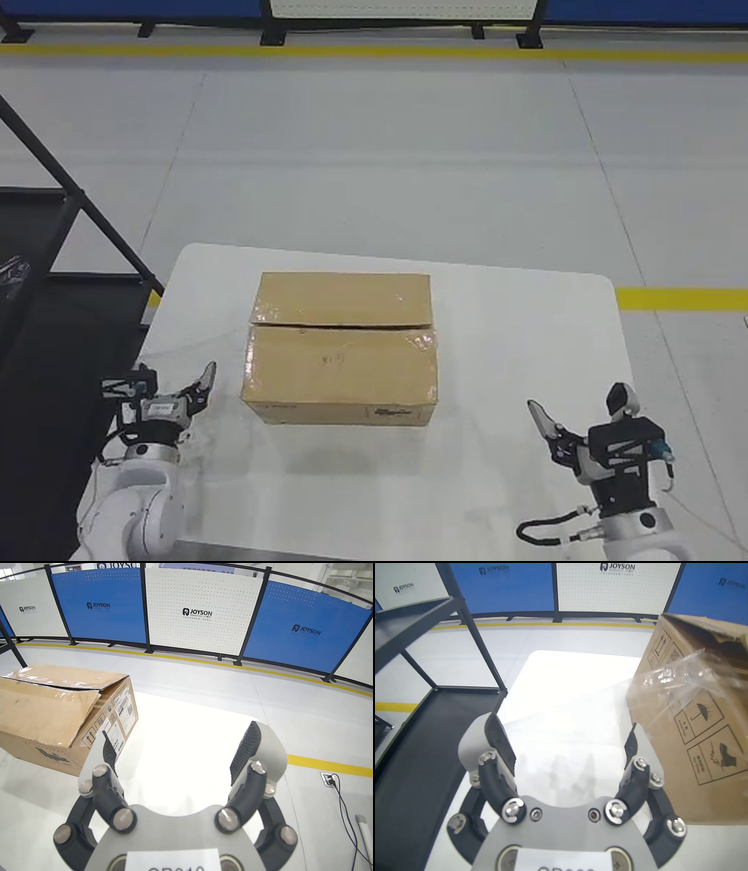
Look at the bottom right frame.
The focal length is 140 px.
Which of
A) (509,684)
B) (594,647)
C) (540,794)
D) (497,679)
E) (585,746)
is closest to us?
(540,794)

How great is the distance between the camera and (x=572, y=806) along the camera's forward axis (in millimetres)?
197

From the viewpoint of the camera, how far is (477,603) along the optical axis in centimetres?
184.6

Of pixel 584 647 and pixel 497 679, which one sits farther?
pixel 584 647

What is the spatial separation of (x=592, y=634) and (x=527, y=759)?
6.281 ft

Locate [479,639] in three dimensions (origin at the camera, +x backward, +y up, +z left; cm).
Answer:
(-43.9, 25.1, 27.8)

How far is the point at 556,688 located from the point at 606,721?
0.457 ft

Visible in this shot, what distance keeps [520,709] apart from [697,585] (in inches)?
103.66

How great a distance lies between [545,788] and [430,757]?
50.5 cm

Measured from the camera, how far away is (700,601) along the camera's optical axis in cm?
158.7

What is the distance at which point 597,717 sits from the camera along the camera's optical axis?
0.933 feet

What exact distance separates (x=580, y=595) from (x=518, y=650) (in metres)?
1.102

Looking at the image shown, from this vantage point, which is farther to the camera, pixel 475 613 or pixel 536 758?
pixel 475 613

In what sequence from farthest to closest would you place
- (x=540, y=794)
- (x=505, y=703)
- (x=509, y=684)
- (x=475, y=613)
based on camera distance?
(x=475, y=613)
(x=509, y=684)
(x=505, y=703)
(x=540, y=794)

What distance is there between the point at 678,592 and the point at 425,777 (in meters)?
2.823

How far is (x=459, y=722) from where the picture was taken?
54.0 centimetres

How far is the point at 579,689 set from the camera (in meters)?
0.328

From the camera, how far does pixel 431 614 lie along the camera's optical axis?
283 millimetres

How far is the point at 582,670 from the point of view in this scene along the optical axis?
368mm

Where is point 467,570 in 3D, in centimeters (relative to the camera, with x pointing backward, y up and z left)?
(-152.5, 179.7, 120.3)

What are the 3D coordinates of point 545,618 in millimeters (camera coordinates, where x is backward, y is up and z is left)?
(-2016, 1455, 295)

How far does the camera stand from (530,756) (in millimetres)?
242
